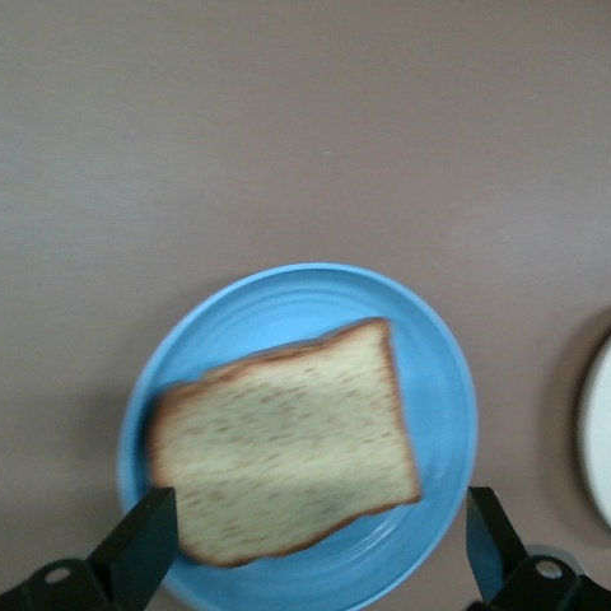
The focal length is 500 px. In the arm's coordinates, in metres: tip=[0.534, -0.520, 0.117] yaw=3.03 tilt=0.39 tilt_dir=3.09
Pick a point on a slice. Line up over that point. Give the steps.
Slice: at (278, 448)
Where the gripper would land: (261, 419)
Error right in the image ≈ 0.008 m
Error up in the image ≈ -0.017 m
Image right, in the arm's axes = (cos(yaw), sin(yaw)) = (cos(3.03), sin(3.03)) = (-0.994, 0.111)
Image up, in the arm's axes = (-sin(yaw), cos(yaw)) = (-0.111, -0.994)
Move = error right · image right + error up · image up = 0.008 · (-0.994, 0.111) + (-0.017) · (-0.111, -0.994) = (-0.006, 0.018) m
Target = tip + move = (0.534, -0.520) + (-0.006, 0.018) = (0.528, -0.502) m
Length of the move = √((-0.006)² + 0.018²) = 0.019 m
Lined up before moving (within 0.02 m)? 0.019 < 0.02, so yes
